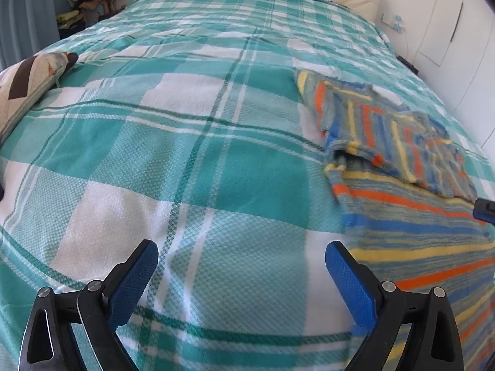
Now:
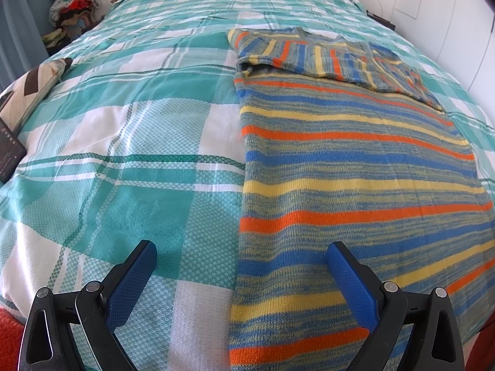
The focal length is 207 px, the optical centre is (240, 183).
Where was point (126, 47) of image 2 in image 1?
[149, 54]
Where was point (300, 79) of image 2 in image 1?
[395, 188]
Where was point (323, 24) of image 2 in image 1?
[374, 74]
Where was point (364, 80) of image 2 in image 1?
[438, 185]
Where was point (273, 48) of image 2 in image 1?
[354, 117]
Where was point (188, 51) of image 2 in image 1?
[245, 91]
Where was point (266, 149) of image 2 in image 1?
hidden
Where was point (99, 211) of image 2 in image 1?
out of view
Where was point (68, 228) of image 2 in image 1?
out of view
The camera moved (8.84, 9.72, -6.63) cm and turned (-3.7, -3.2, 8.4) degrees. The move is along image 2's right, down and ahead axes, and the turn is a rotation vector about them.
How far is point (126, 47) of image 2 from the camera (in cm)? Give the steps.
In image 1: (149, 54)
Lens distortion: too large to triangulate
Depth by eye ≈ 34.0 cm
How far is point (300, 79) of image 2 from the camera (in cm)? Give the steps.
In image 1: (395, 188)
Lens distortion: too large to triangulate
Depth by eye ≈ 22.0 cm
